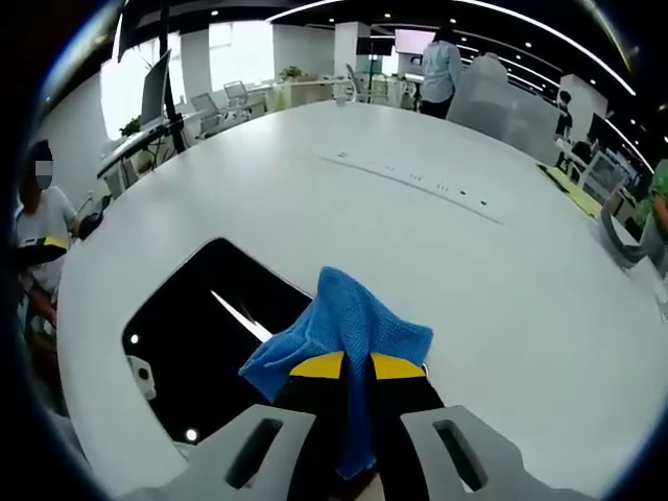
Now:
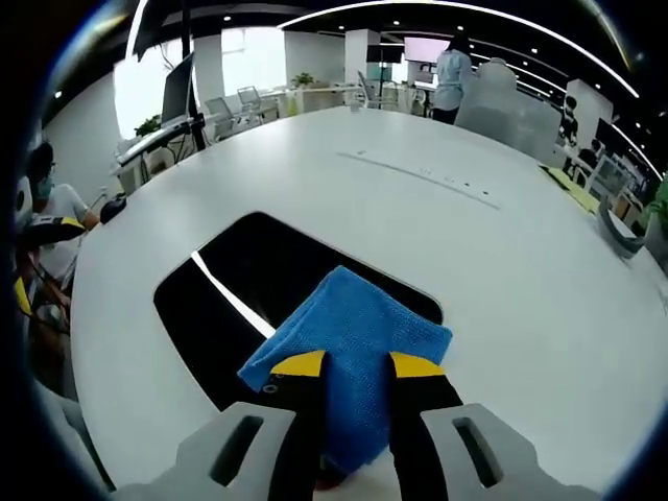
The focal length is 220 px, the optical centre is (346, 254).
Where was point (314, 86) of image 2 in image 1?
[303, 79]
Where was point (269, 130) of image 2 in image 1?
[252, 130]
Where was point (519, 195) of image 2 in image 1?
[518, 202]
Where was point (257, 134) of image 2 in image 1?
[239, 133]
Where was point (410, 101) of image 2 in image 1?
[400, 94]
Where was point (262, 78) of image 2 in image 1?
[249, 72]
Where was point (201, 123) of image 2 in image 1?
[180, 124]
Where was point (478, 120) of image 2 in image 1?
[471, 115]
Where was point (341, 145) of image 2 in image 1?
[325, 146]
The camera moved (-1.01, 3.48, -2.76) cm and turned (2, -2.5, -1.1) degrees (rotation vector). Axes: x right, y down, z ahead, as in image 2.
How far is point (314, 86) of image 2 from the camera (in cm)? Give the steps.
Match in image 1: (303, 79)
Lens distortion: too large to triangulate
Depth ≈ 315.1 cm
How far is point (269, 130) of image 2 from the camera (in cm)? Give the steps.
Match in image 1: (252, 130)
Lens distortion: too large to triangulate
Depth ≈ 58.4 cm
